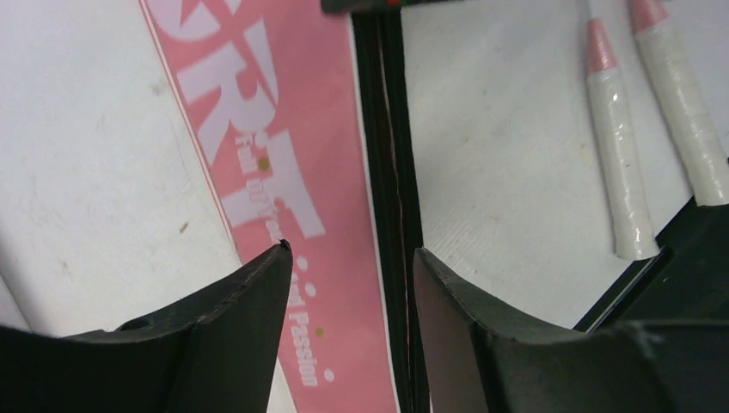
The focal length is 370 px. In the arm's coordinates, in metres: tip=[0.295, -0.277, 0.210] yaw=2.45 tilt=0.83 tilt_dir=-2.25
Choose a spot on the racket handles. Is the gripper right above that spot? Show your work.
Racket handles: pixel (619, 155)
Going straight down, the gripper lands at: (361, 218)
Error right in the image ≈ 0.221 m
Error up in the image ≈ 0.058 m
Image right, in the arm's axes = (cos(yaw), sin(yaw)) = (cos(2.45), sin(2.45)) = (-0.770, 0.638)
Image up, in the arm's axes = (-sin(yaw), cos(yaw)) = (-0.638, -0.770)
Move = error right × image right + error up × image up = 0.221 × (-0.770, 0.638) + 0.058 × (-0.638, -0.770) = (-0.207, 0.096) m
Goal = tip + move = (0.295, -0.277) + (-0.207, 0.096) = (0.088, -0.181) m
Length of the move = √((-0.207)² + 0.096²) = 0.228 m
Lined up (within 0.02 m)? 0.228 ≥ 0.02, so no
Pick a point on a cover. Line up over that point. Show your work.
Cover: pixel (284, 172)
Going straight down, the gripper lands at: (361, 218)
Error right in the image ≈ -0.070 m
Error up in the image ≈ 0.041 m
Image right, in the arm's axes = (cos(yaw), sin(yaw)) = (cos(2.45), sin(2.45)) = (-0.770, 0.638)
Image up, in the arm's axes = (-sin(yaw), cos(yaw)) = (-0.638, -0.770)
Move = error right × image right + error up × image up = -0.070 × (-0.770, 0.638) + 0.041 × (-0.638, -0.770) = (0.028, -0.076) m
Goal = tip + move = (0.295, -0.277) + (0.028, -0.076) = (0.323, -0.353) m
Length of the move = √(0.028² + (-0.076)²) = 0.081 m
Lined up already (within 0.02 m)? 0.081 ≥ 0.02, so no
